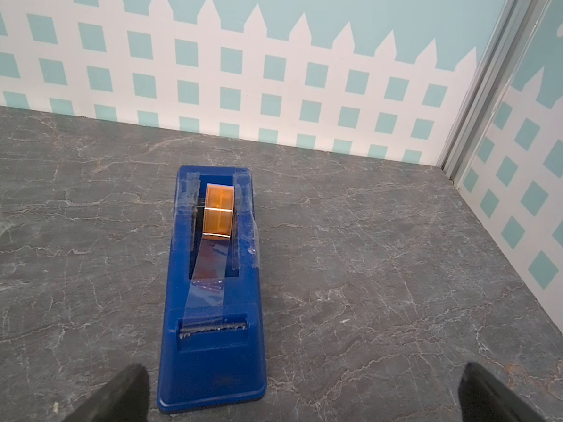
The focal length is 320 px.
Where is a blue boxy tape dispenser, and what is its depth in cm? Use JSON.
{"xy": [212, 338], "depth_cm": 16.6}
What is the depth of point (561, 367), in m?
0.248
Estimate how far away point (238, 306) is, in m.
0.174
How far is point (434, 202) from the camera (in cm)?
41.3
